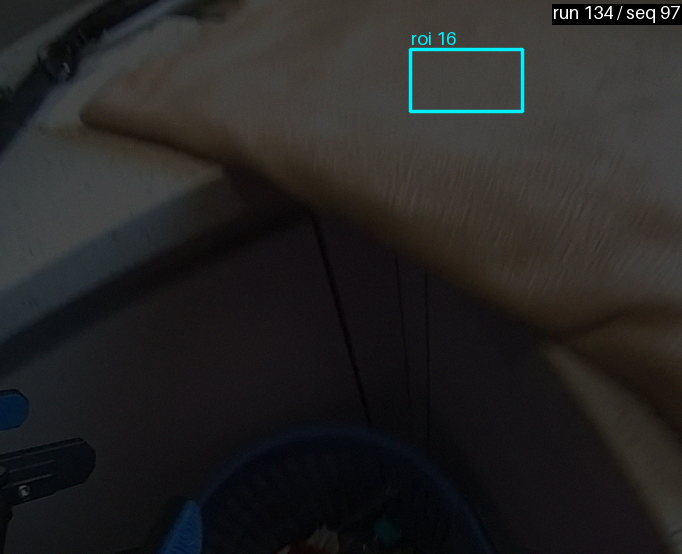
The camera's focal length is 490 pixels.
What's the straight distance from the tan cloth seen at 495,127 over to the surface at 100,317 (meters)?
about 0.244m
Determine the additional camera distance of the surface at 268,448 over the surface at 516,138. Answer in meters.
about 0.224m
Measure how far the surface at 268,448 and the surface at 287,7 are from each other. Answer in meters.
about 0.380m
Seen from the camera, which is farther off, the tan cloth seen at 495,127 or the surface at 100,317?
the surface at 100,317
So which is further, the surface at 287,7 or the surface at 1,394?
the surface at 287,7
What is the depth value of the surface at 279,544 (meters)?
about 0.484m
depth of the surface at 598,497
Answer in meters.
about 0.131m
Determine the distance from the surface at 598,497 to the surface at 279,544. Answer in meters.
about 0.448m
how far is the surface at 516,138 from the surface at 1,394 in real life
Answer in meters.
about 0.242m
